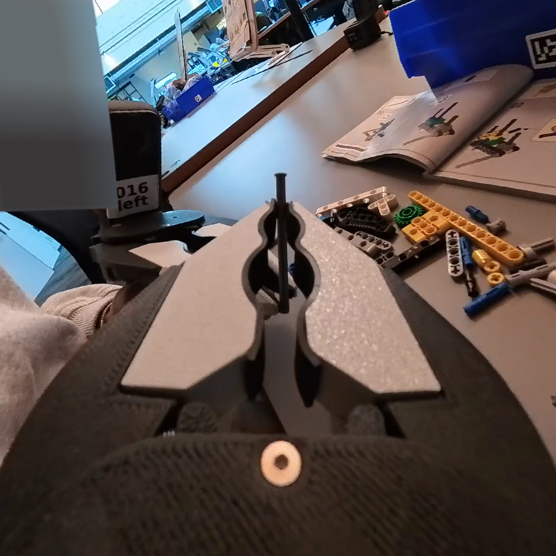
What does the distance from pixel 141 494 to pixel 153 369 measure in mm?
23

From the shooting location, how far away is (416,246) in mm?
214

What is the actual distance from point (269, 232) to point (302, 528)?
0.085 metres

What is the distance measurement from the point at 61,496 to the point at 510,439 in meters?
0.071

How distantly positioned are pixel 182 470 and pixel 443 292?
0.581ft

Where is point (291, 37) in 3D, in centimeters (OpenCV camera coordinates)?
(17.6, -305.4, 383.1)

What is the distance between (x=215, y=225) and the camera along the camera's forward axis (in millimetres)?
234

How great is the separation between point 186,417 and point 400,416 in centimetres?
3.8

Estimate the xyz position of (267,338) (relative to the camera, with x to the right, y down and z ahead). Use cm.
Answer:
(-0.7, 4.1, 25.3)

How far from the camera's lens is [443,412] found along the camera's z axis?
64 millimetres

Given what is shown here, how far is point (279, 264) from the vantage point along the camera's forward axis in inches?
5.57

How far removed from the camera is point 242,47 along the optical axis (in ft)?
3.797

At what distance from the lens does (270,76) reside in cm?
100.1

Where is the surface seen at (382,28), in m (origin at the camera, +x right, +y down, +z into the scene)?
(0.254, -0.605, 0.724)

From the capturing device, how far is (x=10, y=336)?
21.7 cm

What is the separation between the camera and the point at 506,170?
0.706 feet

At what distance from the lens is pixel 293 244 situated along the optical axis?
0.401 feet
